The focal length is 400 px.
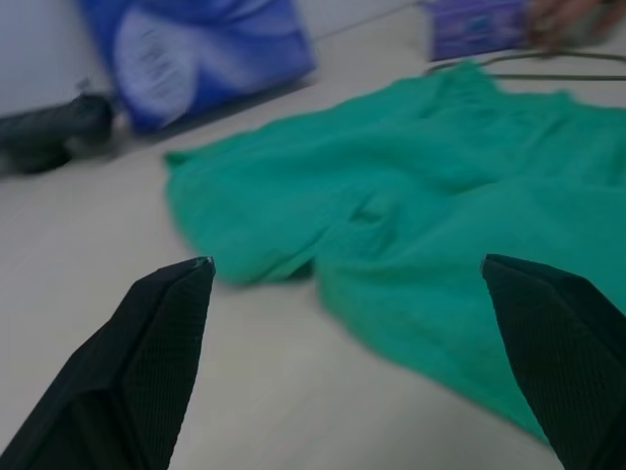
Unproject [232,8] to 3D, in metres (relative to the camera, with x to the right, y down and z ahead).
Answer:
(-0.092, -0.258, 0.446)

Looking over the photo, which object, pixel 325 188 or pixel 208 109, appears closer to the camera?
pixel 325 188

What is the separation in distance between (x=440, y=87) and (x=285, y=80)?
209mm

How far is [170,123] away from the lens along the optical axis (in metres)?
0.485

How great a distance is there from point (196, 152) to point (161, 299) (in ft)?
1.101

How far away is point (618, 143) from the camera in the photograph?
0.270 meters

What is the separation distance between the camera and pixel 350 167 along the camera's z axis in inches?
10.94

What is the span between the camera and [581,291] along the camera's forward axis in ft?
0.243

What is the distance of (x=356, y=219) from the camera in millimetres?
241

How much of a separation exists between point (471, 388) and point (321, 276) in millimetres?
95

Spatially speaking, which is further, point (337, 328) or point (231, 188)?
point (231, 188)

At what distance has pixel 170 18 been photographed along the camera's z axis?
1.381 ft

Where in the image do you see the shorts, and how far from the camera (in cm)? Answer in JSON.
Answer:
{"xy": [416, 222], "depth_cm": 24.1}

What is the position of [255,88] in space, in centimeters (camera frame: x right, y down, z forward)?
(-6.9, -17.8, 48.0)

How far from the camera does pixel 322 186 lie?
0.274 m

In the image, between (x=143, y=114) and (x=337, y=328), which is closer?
(x=337, y=328)

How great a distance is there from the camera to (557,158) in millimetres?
266

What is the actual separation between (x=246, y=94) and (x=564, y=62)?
1.254ft
